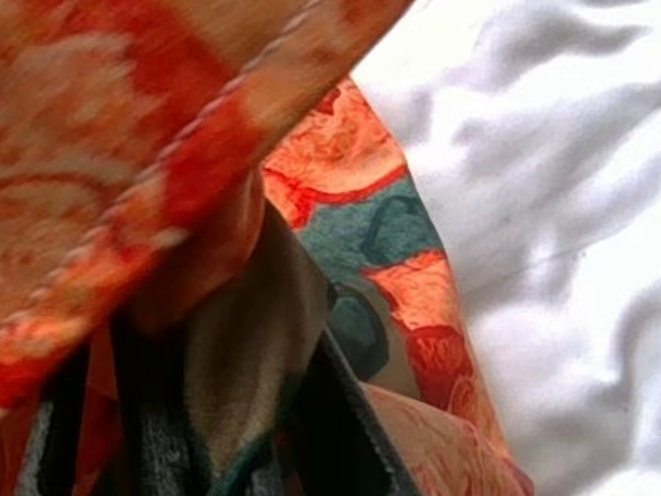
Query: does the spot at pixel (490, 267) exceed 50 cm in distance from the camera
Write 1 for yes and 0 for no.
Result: 0
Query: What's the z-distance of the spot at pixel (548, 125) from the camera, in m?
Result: approx. 0.362 m
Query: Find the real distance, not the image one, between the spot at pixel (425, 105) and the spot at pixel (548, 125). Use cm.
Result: approx. 4.3 cm
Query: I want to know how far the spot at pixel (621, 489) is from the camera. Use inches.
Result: approx. 12.8 in
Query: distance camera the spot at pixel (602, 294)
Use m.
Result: approx. 0.346 m
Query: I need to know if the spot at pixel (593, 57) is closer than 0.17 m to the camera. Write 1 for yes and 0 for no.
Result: 0
